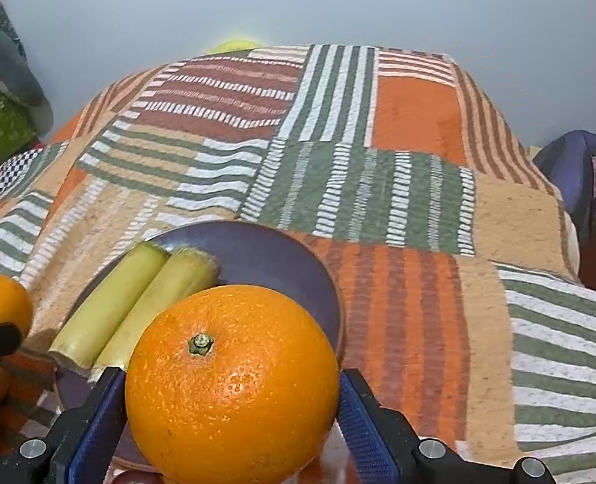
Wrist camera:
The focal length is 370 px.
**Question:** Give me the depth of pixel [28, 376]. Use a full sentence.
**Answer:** Relative to the camera, pixel [28, 376] sits at a depth of 8 in.

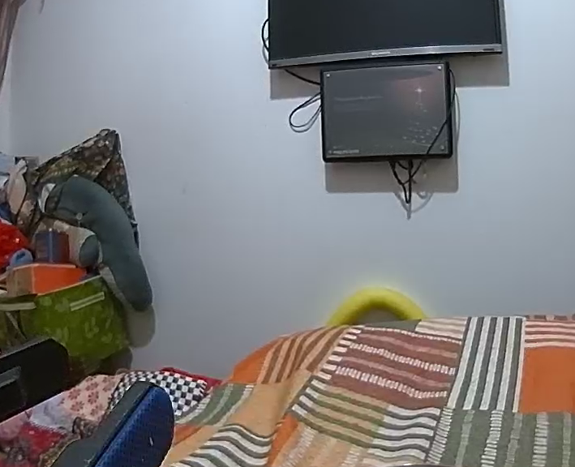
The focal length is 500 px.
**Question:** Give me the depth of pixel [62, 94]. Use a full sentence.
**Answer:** Relative to the camera, pixel [62, 94] sits at a depth of 77 in.

